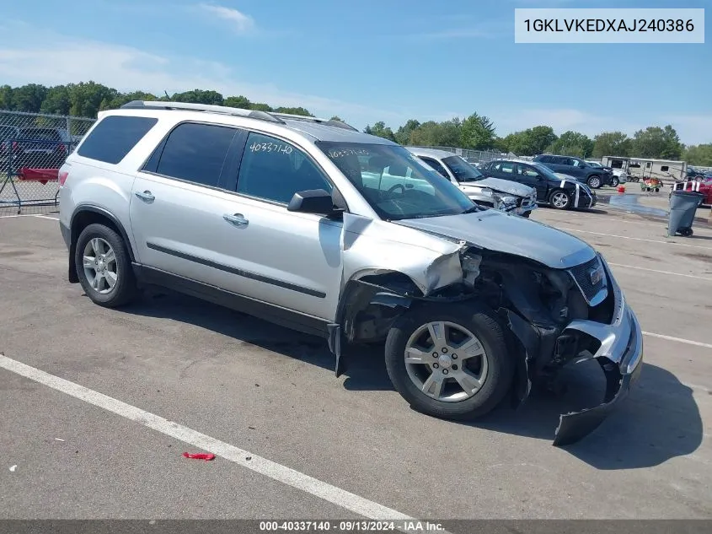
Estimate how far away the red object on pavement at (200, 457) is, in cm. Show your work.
Opposite edges: (182, 455), (215, 457)
True span ≈ 19.0 cm
Span in pixels = sqrt((215 - 182)^2 + (457 - 455)^2) = 33 px
Focal length ≈ 630 px
Distance = focal length * true span / span in pixels = 630 * 19.0 / 33 = 362.7 cm
